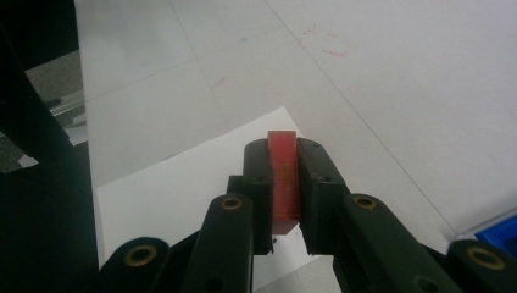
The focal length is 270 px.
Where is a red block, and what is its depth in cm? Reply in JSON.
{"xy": [281, 138], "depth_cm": 11.1}
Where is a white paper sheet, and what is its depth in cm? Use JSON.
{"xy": [151, 204], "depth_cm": 17.7}
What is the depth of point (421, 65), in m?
0.21
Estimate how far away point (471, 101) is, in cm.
19.1
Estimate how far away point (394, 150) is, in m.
0.18
